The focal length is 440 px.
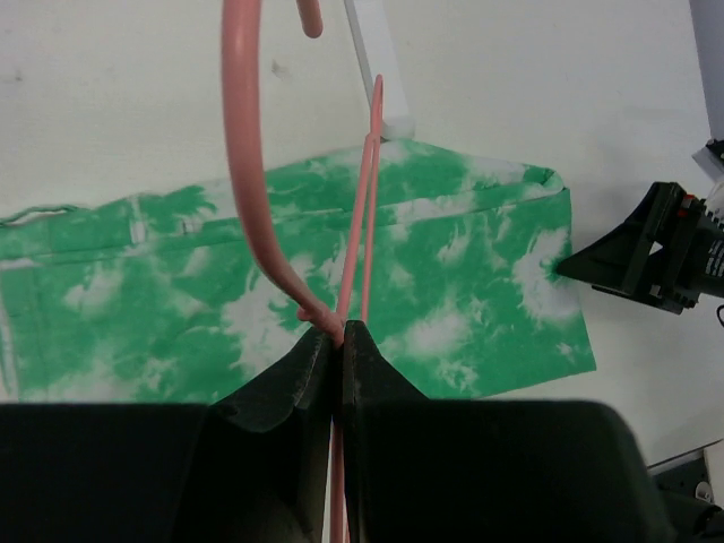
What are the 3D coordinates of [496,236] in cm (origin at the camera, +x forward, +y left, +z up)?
(42.0, -13.1, 4.0)

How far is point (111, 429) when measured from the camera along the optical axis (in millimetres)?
33

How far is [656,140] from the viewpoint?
565 mm

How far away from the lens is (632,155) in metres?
0.55

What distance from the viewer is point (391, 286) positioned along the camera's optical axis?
37.4 centimetres

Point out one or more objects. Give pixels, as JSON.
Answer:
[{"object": "hanger", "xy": [239, 113]}]

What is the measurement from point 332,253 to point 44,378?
0.21 metres

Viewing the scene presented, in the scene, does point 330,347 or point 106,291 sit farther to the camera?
point 106,291

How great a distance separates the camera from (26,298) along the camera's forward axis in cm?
27.4

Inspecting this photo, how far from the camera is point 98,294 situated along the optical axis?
0.29 metres

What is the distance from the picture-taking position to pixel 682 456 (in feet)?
1.73

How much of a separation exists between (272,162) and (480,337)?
24.7 centimetres

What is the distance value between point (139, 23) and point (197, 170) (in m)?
0.12

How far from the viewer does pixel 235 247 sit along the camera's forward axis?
1.048ft

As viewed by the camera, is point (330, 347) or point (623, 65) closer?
point (330, 347)

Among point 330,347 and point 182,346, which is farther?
point 182,346

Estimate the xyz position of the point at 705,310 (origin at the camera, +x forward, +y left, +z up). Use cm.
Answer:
(56.9, -45.3, -4.2)

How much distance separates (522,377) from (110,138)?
40.2 centimetres
